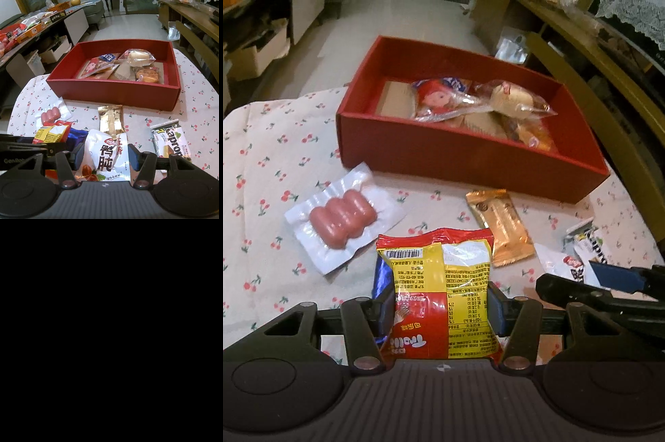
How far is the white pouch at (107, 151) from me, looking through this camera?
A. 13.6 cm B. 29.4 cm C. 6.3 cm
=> A. 13.6 cm
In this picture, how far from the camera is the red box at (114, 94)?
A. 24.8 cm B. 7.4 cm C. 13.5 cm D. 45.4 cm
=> A. 24.8 cm
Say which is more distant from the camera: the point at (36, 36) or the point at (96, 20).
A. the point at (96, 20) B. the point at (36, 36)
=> A. the point at (96, 20)
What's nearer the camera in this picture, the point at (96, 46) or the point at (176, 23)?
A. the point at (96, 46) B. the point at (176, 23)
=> A. the point at (96, 46)
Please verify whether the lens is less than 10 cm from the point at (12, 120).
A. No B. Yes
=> A. No
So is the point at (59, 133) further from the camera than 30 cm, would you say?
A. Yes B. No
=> B. No
